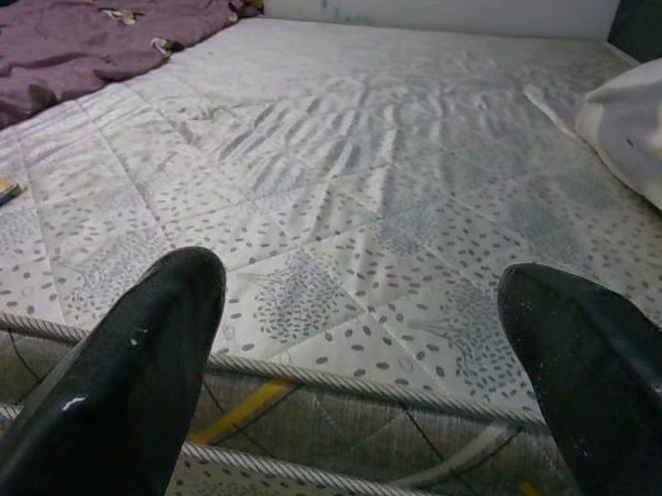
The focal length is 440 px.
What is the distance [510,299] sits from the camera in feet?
0.32

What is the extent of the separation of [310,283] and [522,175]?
34.9 cm

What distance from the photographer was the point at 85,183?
504 millimetres

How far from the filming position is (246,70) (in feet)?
2.97

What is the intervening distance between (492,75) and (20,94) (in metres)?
0.89

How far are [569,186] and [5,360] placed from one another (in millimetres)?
604

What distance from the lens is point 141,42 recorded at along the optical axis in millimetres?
976

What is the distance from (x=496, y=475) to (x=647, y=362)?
0.870ft

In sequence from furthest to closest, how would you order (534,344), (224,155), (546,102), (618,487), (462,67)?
(462,67) > (546,102) > (224,155) > (534,344) > (618,487)

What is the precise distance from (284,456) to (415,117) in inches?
22.66

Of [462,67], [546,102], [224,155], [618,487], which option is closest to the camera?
[618,487]

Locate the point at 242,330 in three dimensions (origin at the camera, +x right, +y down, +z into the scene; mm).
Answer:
(-66, 61, 328)

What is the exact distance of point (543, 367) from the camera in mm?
83

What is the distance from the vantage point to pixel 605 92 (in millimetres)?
605

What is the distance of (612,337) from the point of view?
0.07 meters

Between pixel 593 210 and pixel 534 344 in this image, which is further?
pixel 593 210

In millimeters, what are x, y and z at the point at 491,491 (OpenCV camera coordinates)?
(105, 159, 286)

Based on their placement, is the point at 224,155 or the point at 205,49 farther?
the point at 205,49

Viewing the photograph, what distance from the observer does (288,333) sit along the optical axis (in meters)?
0.33

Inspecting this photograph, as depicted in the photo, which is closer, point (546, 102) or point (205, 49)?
point (546, 102)

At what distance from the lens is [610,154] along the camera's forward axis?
56.8 centimetres

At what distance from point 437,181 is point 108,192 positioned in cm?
37.9

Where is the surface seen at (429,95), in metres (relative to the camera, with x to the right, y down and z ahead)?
(0.184, -0.284, 0.818)
